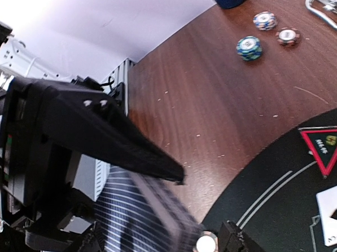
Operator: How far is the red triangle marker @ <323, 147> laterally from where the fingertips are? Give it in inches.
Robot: right by 7.4 inches
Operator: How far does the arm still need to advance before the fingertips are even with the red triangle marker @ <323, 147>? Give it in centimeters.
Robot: approximately 8.2 centimeters
